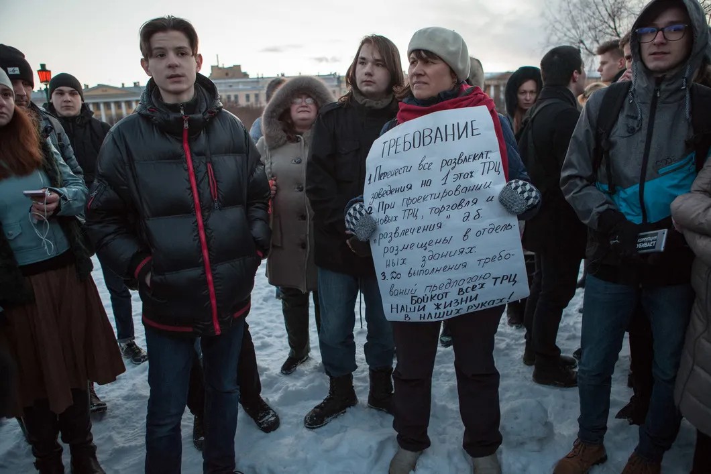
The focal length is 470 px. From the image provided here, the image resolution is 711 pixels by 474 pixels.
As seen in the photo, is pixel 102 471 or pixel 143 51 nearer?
pixel 143 51

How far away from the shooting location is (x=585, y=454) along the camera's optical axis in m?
2.44

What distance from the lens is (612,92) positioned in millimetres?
2271

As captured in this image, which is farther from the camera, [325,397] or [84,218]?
[325,397]

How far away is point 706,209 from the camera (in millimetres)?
1854

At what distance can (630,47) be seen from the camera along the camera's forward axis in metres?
2.22

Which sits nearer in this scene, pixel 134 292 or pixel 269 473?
pixel 269 473

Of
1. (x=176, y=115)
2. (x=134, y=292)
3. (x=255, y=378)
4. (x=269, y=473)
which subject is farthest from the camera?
(x=134, y=292)

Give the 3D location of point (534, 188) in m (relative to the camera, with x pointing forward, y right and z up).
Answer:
(2.08, 0.79, 0.21)

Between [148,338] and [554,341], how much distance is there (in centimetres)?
263

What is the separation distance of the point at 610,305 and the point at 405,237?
1.06 metres

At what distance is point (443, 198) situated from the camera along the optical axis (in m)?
2.14

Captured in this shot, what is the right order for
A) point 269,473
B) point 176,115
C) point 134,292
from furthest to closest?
point 134,292 → point 269,473 → point 176,115

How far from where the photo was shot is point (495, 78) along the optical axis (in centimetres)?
5031

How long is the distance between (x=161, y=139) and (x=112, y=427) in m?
2.10

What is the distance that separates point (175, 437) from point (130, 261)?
2.90ft

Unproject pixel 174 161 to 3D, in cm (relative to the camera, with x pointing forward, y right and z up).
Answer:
(209, -80, 33)

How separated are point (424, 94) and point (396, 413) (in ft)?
5.36

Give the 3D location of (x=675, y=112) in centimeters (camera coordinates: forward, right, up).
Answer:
(211, 143, 55)

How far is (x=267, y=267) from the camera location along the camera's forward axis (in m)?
3.54

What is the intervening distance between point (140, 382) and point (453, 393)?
7.65 ft

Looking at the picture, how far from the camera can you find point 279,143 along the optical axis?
3373mm

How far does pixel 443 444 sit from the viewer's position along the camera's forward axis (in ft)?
8.82
